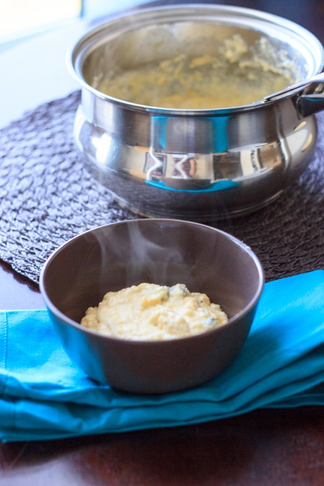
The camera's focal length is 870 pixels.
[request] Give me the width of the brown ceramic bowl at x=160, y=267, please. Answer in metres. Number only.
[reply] 0.132
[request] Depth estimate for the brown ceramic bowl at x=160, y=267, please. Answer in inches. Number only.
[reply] 22.4
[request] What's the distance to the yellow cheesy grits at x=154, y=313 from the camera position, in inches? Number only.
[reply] 19.8
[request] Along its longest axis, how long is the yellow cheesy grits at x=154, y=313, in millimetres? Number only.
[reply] 82
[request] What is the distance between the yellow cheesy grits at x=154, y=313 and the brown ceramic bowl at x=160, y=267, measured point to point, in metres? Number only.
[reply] 0.071
